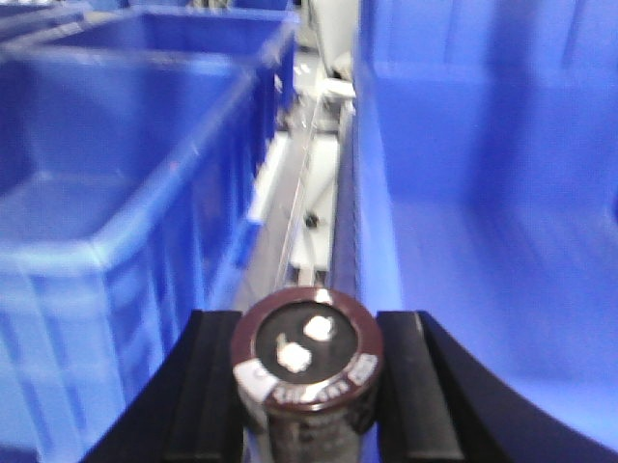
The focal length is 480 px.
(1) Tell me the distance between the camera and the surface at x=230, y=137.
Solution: Approx. 46.8 cm.
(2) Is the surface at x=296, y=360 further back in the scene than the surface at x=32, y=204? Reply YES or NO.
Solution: NO.
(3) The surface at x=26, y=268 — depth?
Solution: Approx. 22.3 cm.
